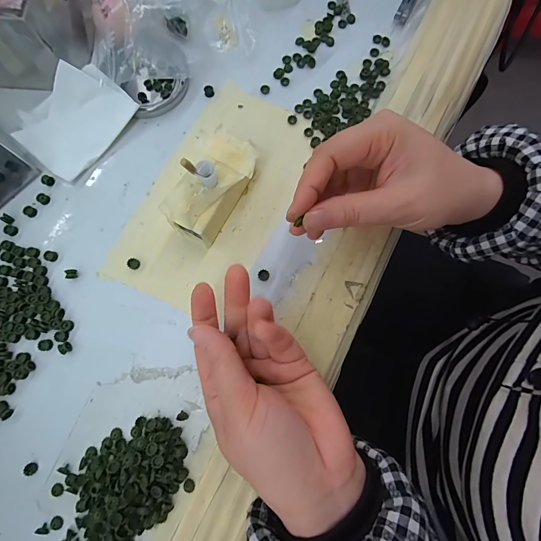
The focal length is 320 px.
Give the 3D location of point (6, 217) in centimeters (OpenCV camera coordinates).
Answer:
(-21.8, -4.4, 26.7)

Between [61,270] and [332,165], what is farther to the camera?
[61,270]

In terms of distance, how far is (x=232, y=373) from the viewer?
7.06 inches

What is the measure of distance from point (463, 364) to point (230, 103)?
32.3cm

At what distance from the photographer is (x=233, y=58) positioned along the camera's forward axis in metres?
0.29

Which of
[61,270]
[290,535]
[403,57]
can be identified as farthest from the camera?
[403,57]

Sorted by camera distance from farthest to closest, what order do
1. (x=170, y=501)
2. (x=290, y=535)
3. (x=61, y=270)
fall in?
(x=61, y=270) > (x=170, y=501) > (x=290, y=535)

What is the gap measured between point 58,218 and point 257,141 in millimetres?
179

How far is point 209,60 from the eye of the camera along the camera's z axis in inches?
11.48

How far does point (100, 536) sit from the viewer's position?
21.5 cm

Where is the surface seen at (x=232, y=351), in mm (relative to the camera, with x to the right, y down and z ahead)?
(-22, 47, 189)

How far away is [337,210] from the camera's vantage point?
0.633ft

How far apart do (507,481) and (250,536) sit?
148 mm

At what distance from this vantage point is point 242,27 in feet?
0.96

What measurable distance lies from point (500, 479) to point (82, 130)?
391mm

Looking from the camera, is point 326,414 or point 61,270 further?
point 61,270

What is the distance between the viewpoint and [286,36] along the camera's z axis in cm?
30.0

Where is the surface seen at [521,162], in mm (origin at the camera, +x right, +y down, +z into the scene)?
(168, -72, 217)

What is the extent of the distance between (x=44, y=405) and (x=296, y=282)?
0.21m

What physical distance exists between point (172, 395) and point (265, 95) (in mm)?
262

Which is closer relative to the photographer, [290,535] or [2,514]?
[290,535]

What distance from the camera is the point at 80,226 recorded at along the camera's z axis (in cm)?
27.0

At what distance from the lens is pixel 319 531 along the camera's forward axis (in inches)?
6.42
